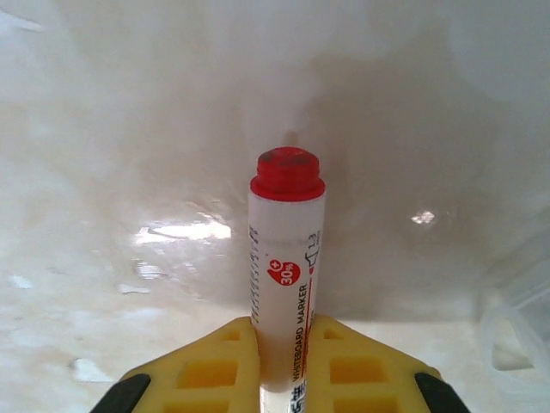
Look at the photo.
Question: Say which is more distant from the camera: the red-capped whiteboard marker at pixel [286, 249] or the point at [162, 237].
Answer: The point at [162, 237] is farther.

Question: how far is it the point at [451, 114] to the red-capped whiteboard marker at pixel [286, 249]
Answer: Roughly 1.9 in.

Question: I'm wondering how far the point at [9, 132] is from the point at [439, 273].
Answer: Looks like 4.8 in.

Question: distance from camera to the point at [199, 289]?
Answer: The point at [199, 289] sits about 4.1 in away.

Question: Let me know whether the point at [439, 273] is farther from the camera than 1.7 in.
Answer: Yes

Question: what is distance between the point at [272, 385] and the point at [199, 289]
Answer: About 1.4 in apart.

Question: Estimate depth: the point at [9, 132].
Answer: I'd estimate 3.6 in.

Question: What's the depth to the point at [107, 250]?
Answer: It's roughly 4.0 in from the lens.

